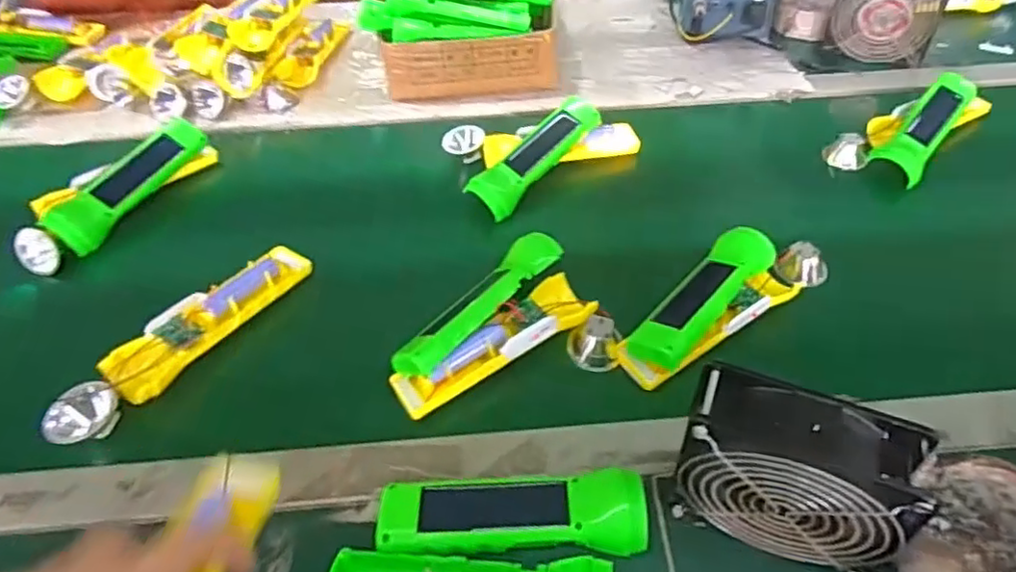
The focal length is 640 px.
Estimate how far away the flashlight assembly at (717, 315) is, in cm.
51.1
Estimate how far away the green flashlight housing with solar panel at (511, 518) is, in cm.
39.5
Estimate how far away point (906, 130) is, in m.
0.656
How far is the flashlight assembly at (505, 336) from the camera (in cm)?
49.2
